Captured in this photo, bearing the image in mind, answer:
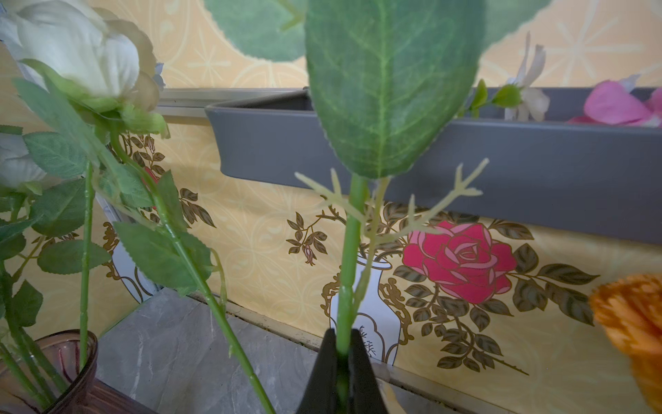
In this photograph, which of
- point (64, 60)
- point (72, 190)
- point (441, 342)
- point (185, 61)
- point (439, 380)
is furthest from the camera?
point (439, 380)

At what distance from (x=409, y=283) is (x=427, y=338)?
0.103 m

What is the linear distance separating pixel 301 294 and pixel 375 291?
0.149 meters

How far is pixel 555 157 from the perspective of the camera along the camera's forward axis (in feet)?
0.255

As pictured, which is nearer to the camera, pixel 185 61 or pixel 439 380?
pixel 185 61

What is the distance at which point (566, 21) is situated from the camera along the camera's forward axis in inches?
6.74

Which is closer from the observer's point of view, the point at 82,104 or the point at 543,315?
the point at 82,104

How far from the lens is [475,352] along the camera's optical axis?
33.9 cm

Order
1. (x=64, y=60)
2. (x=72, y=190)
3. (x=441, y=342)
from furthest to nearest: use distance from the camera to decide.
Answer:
(x=441, y=342)
(x=72, y=190)
(x=64, y=60)

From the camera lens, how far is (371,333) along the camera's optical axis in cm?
40.5

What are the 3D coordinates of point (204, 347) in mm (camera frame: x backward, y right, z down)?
(-444, -256, 248)

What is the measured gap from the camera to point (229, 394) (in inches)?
14.87

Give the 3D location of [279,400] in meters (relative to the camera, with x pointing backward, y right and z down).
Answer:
(-0.370, -0.094, 0.285)

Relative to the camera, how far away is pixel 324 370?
2.80 inches

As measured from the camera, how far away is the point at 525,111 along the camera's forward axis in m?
0.121

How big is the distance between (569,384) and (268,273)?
0.468 m

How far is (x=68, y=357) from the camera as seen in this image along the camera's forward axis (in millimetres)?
232

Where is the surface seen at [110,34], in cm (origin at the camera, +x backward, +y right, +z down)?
(-12.2, -12.0, -8.5)

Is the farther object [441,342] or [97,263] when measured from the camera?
[441,342]

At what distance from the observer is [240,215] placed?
0.401m

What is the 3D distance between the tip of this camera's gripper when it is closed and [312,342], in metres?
0.405

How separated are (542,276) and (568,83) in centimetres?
18.4

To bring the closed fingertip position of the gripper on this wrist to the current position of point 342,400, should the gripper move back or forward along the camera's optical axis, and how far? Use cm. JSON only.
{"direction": "back", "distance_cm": 2.0}

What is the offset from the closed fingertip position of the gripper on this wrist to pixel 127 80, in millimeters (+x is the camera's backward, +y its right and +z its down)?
(-30, -114, -114)

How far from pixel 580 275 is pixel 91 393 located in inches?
19.79

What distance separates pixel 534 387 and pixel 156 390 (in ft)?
1.915

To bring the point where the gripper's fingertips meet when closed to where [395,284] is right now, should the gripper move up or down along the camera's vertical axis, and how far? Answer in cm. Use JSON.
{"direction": "down", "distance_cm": 5.2}
